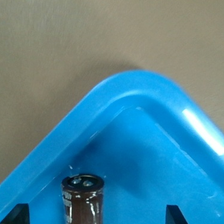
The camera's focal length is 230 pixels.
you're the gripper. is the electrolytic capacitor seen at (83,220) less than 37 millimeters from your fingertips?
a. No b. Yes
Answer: b
